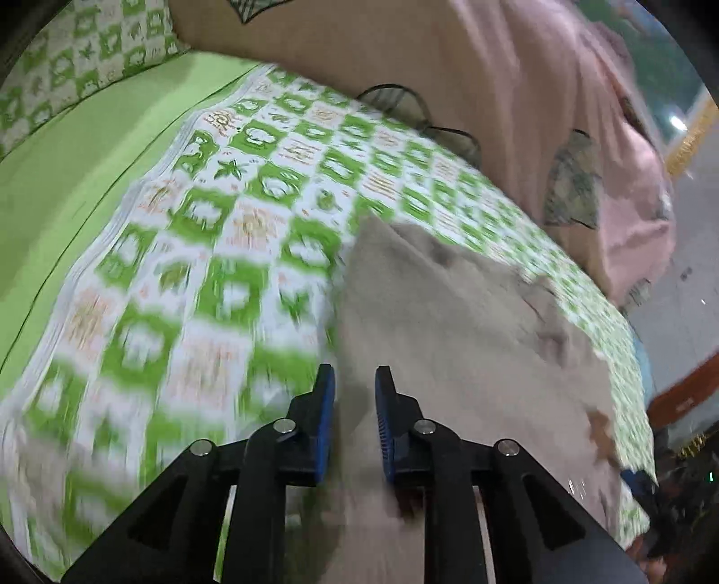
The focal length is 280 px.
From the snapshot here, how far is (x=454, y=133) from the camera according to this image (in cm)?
33.4

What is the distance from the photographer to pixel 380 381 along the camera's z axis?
10.9 cm

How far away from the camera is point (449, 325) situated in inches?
7.92

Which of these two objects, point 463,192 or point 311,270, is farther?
point 463,192

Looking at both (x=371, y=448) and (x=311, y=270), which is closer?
(x=371, y=448)

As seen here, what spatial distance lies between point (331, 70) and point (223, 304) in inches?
13.45

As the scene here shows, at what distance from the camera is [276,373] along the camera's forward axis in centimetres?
14.6

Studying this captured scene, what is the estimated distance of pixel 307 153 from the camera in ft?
0.757

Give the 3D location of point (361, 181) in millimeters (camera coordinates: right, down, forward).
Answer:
(6, -113, 246)

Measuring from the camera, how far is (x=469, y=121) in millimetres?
314

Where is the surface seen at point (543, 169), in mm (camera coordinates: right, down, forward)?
(317, -220, 348)

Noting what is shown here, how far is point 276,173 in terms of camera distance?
20.5 centimetres

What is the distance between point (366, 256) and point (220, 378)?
0.128m

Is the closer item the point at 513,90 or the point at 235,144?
the point at 235,144

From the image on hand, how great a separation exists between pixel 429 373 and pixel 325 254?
110mm

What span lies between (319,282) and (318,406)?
0.352 feet

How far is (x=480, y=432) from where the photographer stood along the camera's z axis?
168 mm

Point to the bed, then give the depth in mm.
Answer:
(539,112), 265 mm
